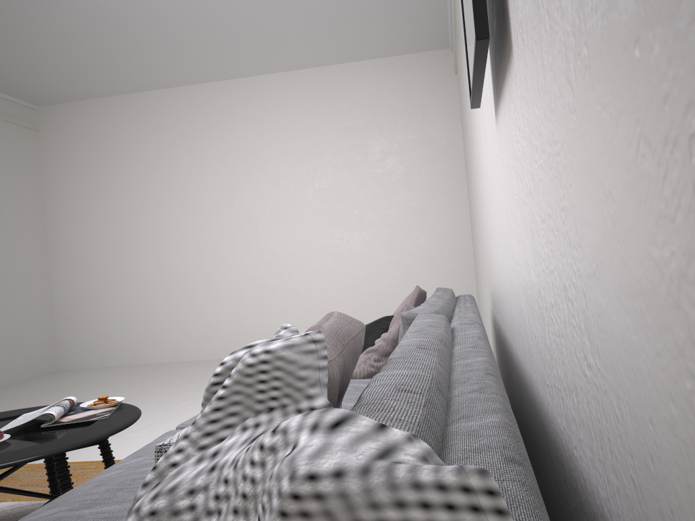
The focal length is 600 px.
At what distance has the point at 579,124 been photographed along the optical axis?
0.64m

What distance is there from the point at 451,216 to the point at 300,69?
240 cm

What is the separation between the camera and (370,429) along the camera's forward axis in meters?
0.52

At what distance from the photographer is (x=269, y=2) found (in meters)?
5.08

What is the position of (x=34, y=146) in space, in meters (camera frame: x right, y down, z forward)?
(-4.05, -1.39, 7.24)

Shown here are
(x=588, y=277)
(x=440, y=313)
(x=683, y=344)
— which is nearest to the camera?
(x=683, y=344)

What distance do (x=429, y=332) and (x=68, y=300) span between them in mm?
6980

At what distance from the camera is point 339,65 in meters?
6.76

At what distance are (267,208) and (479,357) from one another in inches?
232

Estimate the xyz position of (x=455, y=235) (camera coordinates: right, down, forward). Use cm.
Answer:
(91, -28, 658)

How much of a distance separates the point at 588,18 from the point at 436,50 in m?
6.41

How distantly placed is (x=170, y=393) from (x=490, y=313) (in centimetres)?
300

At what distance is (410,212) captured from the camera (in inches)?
262

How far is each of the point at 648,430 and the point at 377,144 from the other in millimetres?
6380

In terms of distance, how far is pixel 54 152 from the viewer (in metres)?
7.28

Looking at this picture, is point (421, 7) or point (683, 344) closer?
point (683, 344)

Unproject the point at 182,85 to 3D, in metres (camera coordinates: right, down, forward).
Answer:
(-2.21, -2.05, 7.02)

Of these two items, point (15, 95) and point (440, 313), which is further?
point (15, 95)

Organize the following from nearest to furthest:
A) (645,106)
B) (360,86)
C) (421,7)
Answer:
1. (645,106)
2. (421,7)
3. (360,86)

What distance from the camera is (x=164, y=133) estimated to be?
7.08m

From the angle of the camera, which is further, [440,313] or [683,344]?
[440,313]

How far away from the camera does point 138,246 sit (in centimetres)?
713

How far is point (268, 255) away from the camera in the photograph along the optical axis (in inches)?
272
